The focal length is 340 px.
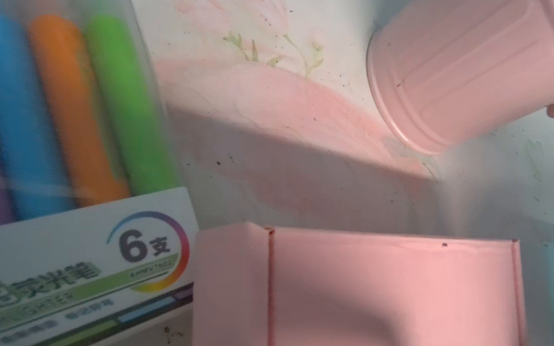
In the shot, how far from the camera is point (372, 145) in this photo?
8.06 inches

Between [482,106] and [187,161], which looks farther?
[482,106]

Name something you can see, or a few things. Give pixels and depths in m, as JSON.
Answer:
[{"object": "pens", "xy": [1, 97], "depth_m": 0.118}]

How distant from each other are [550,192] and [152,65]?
36.3 centimetres

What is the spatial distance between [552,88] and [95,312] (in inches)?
8.19

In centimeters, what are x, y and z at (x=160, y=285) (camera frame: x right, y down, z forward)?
(-3.8, 3.6, 11.5)

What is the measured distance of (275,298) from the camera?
89mm

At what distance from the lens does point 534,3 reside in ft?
0.441

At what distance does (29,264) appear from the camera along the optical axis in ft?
0.338

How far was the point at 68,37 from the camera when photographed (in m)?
0.132

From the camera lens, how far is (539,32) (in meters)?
0.137

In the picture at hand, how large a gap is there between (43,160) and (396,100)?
0.174 metres

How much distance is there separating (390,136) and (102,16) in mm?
159

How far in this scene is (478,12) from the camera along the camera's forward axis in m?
0.154

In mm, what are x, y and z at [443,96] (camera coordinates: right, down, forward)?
(94, -39, 181)

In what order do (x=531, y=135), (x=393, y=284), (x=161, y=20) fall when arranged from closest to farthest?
(x=393, y=284), (x=161, y=20), (x=531, y=135)

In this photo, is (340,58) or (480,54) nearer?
(480,54)

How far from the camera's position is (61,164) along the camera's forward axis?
0.118 m
